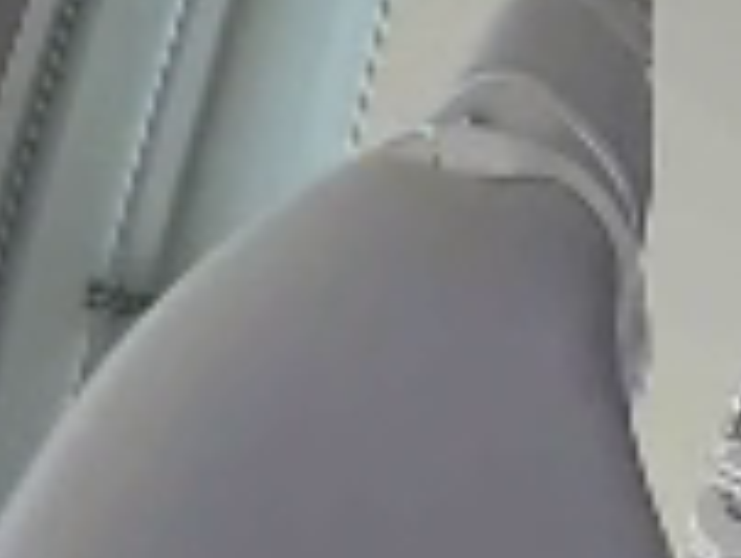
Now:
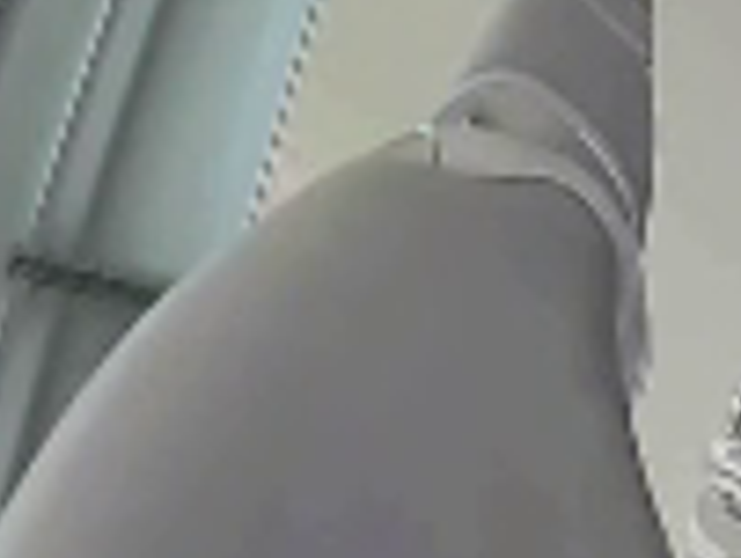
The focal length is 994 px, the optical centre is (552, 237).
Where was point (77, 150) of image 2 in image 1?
[150, 180]
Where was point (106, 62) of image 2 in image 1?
[175, 90]
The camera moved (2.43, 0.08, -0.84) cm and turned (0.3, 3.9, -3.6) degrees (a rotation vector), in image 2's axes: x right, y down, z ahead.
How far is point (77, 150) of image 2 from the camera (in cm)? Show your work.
Match in image 1: (150, 180)
Lens distortion: too large to triangulate
Estimated depth ~ 203.3 cm
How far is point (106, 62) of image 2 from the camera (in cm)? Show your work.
Match in image 1: (175, 90)
Lens distortion: too large to triangulate
Estimated depth ~ 204.8 cm
